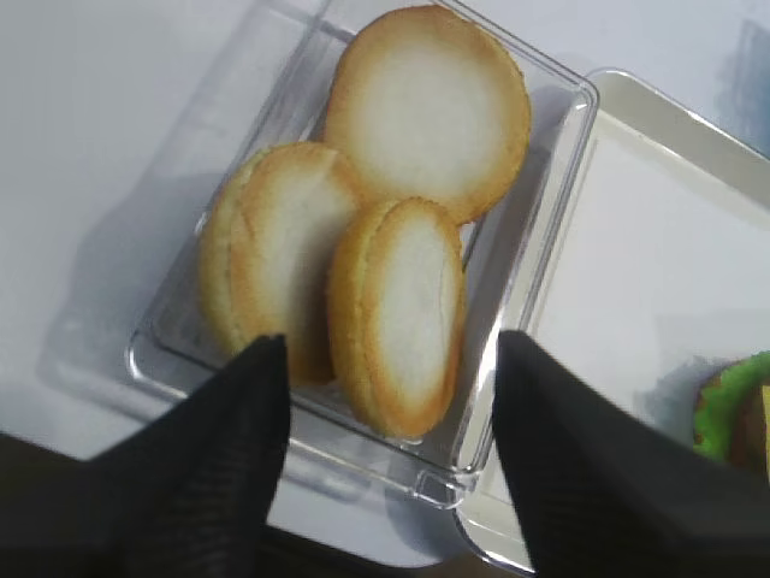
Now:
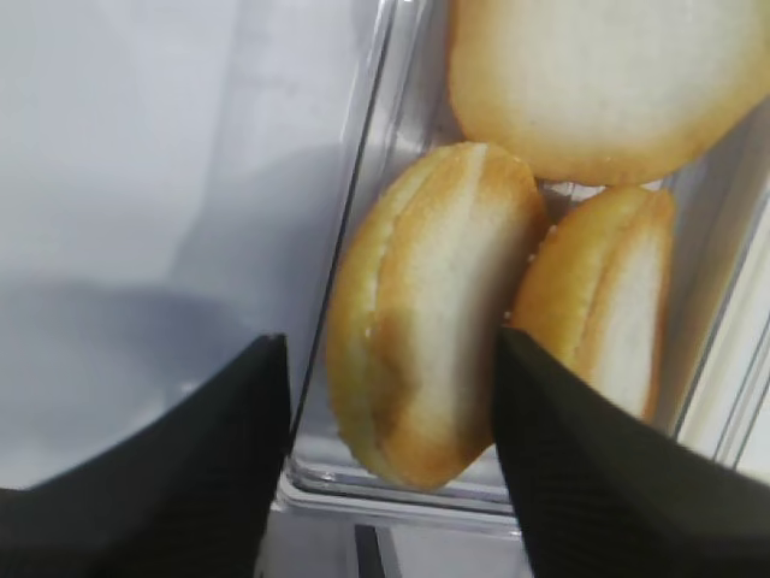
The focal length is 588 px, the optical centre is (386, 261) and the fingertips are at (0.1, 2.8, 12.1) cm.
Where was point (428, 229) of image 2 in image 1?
[292, 174]
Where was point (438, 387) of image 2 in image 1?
[277, 276]
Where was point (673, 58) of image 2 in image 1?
[456, 147]
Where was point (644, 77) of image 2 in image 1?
[440, 155]
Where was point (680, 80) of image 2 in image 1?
[461, 161]
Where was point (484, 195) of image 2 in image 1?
[332, 179]
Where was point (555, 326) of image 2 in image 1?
[353, 243]
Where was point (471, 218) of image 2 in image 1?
[321, 186]
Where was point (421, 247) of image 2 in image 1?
[285, 180]
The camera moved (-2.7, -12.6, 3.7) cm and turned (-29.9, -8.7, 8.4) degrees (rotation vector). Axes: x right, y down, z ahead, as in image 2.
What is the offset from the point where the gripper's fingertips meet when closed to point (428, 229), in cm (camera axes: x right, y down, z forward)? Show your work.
Same point in image 1: (292, 174)
Lens distortion: small
Corrected for the turn = (292, 174) rotated by (29.9, 8.7, -8.4) degrees = (331, -184)
Parallax in y = -184 − 229 = -413 px
Pixels from centre = -184 − 261 = -445 px
Depth = (focal length × move down − pixels from centre × move ahead) ÷ parallax = (588 × (-12.6) − (-445) × 3.7) ÷ (-413) = (-7408.8 − (-1646.5)) ÷ (-413) = -5762.3 ÷ (-413) = 14.0 cm
Right of the camera = (x − centre x) × depth ÷ focal length = (428 − 386) × 14.0 ÷ 588 = 1.0 cm
Down from the camera = (y − centre y) × depth ÷ focal length = (229 − 261) × 14.0 ÷ 588 = -0.8 cm
Offset = (right, down, depth) − fingertips = (1.0, -0.8, 14.0) − (0.1, 2.8, 12.1) = (0.9, -3.6, 1.9) cm
Is that point where the fingertips would close? no
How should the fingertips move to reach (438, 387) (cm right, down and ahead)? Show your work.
Same point in image 1: (277, 276)
Lens distortion: small
Corrected for the turn = (277, 276) rotated by (29.9, 8.7, -8.4) degrees = (340, -42)
Parallax in y = -42 − 387 = -429 px
Pixels from centre = -42 − 261 = -303 px
Depth = (focal length × move down − pixels from centre × move ahead) ÷ parallax = (588 × (-12.6) − (-303) × 3.7) ÷ (-429) = (-7408.8 − (-1121.1)) ÷ (-429) = -6287.7 ÷ (-429) = 14.7 cm
Right of the camera = (x − centre x) × depth ÷ focal length = (438 − 386) × 14.7 ÷ 588 = 1.3 cm
Down from the camera = (y − centre y) × depth ÷ focal length = (387 − 261) × 14.7 ÷ 588 = 3.1 cm
Offset = (right, down, depth) − fingertips = (1.3, 3.1, 14.7) − (0.1, 2.8, 12.1) = (1.2, 0.3, 2.6) cm
Is that point where the fingertips would close? no
